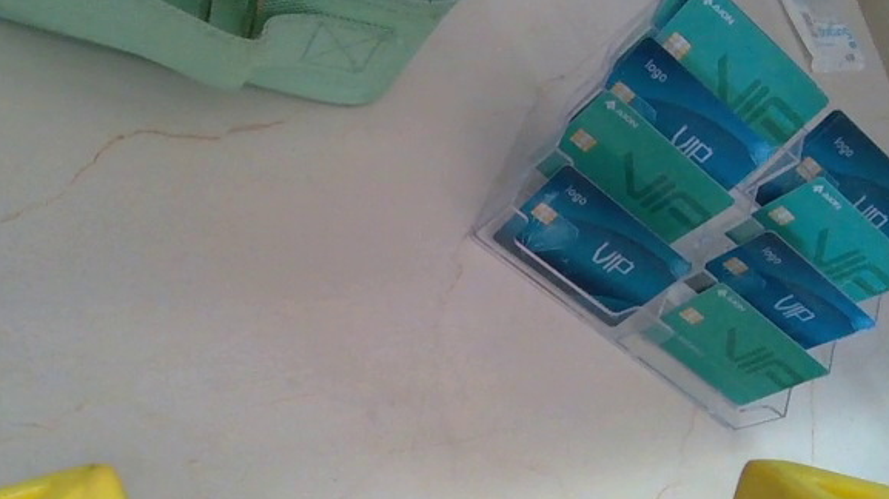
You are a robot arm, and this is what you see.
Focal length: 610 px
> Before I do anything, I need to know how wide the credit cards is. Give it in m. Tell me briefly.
Just about 0.038 m.
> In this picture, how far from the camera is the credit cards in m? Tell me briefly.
I'd estimate 0.297 m.
